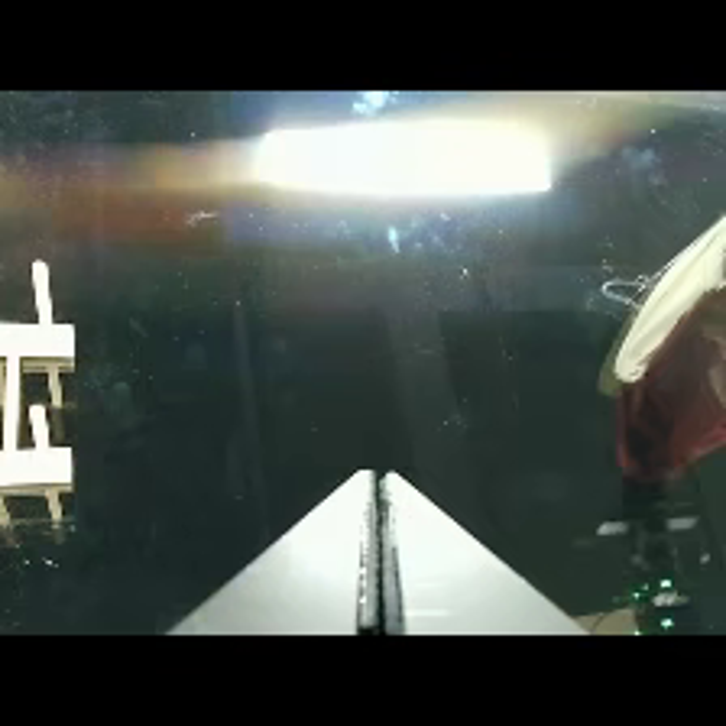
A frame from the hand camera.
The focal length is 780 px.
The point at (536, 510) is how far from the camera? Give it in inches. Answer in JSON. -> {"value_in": 24.6}
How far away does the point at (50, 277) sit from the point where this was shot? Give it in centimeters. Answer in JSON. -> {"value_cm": 59.6}
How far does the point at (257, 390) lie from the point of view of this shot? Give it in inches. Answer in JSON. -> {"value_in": 23.7}
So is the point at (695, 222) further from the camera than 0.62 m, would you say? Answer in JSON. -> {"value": true}
